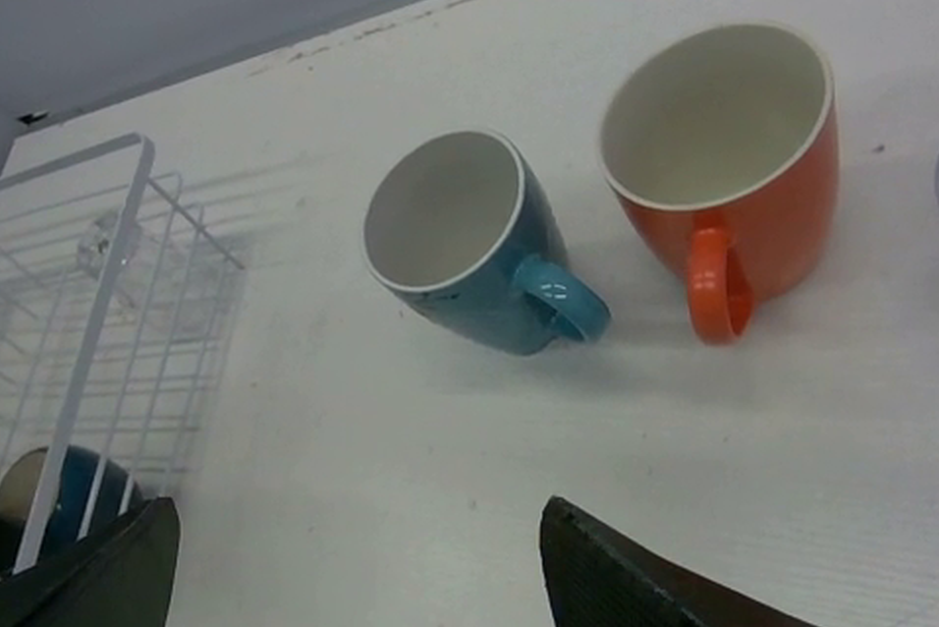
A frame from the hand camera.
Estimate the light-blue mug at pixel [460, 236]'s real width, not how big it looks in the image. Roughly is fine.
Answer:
Approximately 7 cm.
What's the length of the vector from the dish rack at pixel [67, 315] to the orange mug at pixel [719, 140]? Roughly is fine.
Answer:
Approximately 53 cm.
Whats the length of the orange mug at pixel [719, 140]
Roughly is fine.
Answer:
Approximately 11 cm.
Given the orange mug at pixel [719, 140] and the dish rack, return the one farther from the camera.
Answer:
The dish rack.
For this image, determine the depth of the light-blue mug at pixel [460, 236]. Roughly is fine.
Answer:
Approximately 38 cm.
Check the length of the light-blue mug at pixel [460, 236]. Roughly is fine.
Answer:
Approximately 11 cm.
